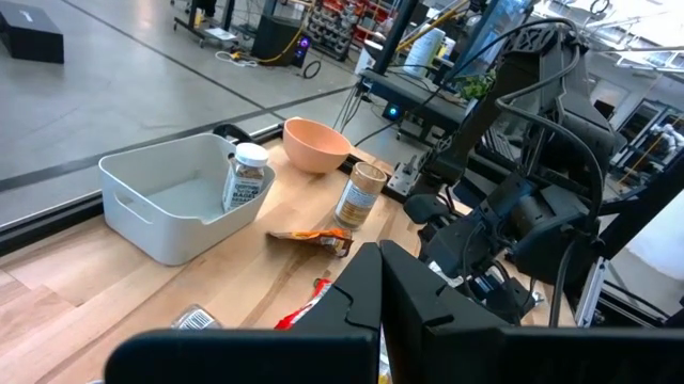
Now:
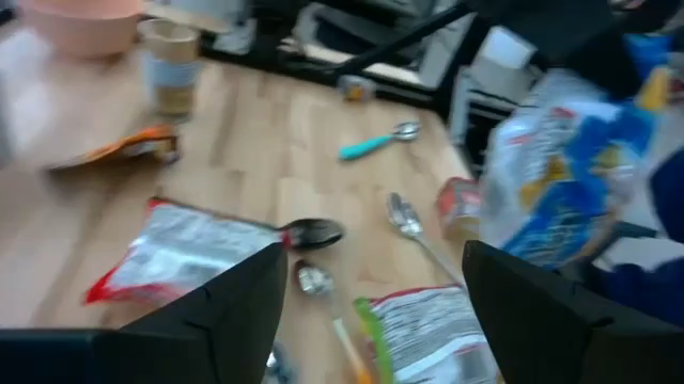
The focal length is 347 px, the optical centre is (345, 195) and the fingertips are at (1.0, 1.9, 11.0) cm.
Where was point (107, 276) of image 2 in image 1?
[288, 318]
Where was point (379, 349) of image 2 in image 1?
out of view
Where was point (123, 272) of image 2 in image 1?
[299, 319]
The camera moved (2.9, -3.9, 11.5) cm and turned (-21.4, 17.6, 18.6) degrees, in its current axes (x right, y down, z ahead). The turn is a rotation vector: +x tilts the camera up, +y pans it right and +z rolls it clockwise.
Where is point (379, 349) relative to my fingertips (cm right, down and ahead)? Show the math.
In image 1: out of view, so can't triangulate
Depth by eye ≈ 28.8 cm
Right of the camera = (x − centre x) × depth ÷ focal length = (379 − 345) × 28.8 ÷ 347 = 2.8 cm
Down from the camera = (y − centre y) × depth ÷ focal length = (349 − 195) × 28.8 ÷ 347 = 12.8 cm
Offset = (right, down, depth) − fingertips = (2.8, 12.8, 28.8) − (1.0, 1.9, 11.0) = (1.8, 10.9, 17.8) cm
Between the fingers? no
